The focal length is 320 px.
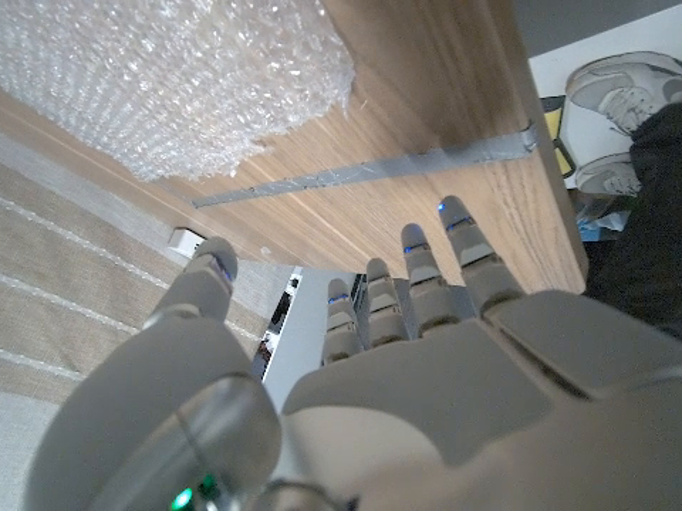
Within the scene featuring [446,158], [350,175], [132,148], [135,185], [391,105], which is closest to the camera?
[391,105]

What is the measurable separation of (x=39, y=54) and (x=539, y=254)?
43.0 cm

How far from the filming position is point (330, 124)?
0.208m

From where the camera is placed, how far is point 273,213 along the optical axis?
39.4cm

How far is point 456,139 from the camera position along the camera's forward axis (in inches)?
7.26

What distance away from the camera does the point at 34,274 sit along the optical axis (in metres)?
0.554

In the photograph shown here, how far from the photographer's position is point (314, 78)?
174 mm

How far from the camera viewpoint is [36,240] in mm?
555

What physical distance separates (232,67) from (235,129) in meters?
0.063

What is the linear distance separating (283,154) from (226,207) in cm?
21.7

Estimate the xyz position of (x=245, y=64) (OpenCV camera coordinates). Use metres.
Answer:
(-0.055, -0.100, 0.180)

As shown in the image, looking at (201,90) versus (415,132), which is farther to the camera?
(201,90)

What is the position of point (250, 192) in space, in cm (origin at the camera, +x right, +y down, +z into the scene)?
(-10.4, -6.6, 35.7)

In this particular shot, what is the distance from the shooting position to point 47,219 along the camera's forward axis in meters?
0.566

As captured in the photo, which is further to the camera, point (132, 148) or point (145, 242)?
point (145, 242)

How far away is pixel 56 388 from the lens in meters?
0.575

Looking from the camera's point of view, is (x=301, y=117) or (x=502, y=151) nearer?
(x=502, y=151)

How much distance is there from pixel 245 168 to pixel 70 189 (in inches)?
20.43

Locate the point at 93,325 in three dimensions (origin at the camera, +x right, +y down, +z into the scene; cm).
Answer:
(-50.9, 13.2, 61.7)

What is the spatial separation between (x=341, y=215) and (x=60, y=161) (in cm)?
56.4

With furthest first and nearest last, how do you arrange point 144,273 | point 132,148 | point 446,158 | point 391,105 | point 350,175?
point 144,273 > point 132,148 > point 350,175 > point 446,158 > point 391,105

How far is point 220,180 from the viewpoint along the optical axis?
36.3 cm

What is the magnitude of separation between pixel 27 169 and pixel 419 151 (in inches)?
28.01
